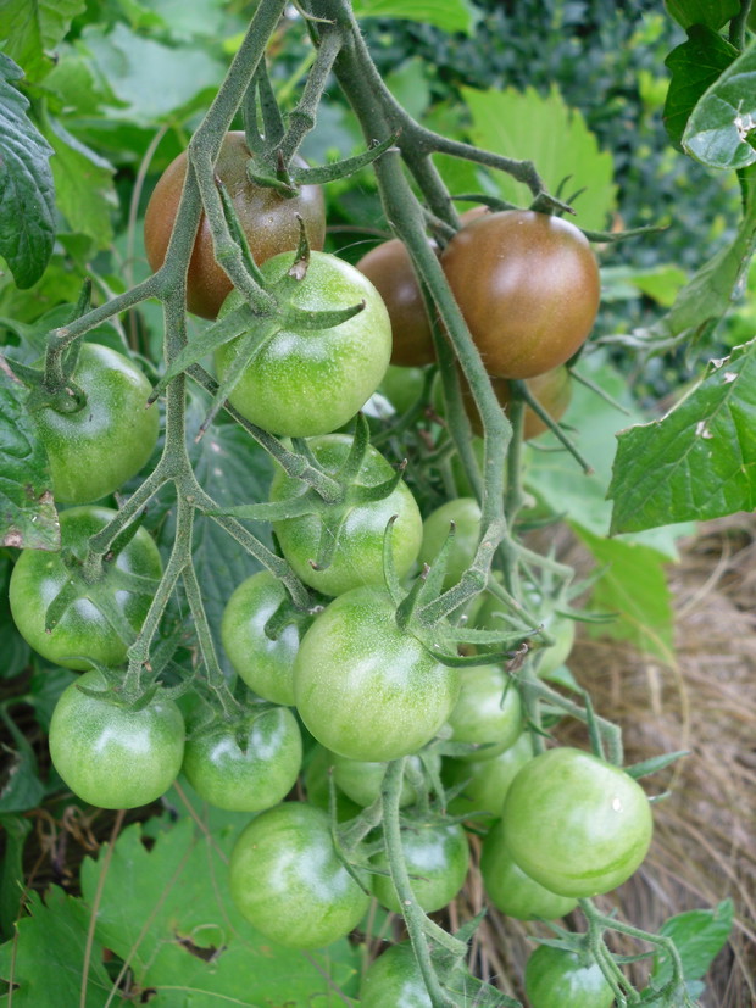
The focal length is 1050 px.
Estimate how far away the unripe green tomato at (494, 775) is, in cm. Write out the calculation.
Edge pixels: (444, 762), (528, 762)
Actual size ≈ 2.8 cm
Size in pixels = 528 − 444 = 84 px
Depth = focal length × actual size ÷ size in pixels = 1050 × 2.8 ÷ 84 = 35.0 cm
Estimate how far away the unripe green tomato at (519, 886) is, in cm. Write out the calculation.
Edge pixels: (486, 835), (564, 917)
Actual size ≈ 3.1 cm
Size in pixels = √((564 − 486)² + (917 − 835)²) = 113 px
Depth = focal length × actual size ÷ size in pixels = 1050 × 3.1 ÷ 113 = 28.8 cm
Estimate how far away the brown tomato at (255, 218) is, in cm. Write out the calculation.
Edge pixels: (185, 288), (324, 198)
Actual size ≈ 4.0 cm
Size in pixels = √((324 − 185)² + (288 − 198)²) = 166 px
Depth = focal length × actual size ÷ size in pixels = 1050 × 4.0 ÷ 166 = 25.3 cm
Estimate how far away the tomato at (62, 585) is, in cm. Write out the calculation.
Edge pixels: (84, 506), (84, 671)
Actual size ≈ 4.5 cm
Size in pixels = 671 − 506 = 165 px
Depth = focal length × actual size ÷ size in pixels = 1050 × 4.5 ÷ 165 = 28.6 cm
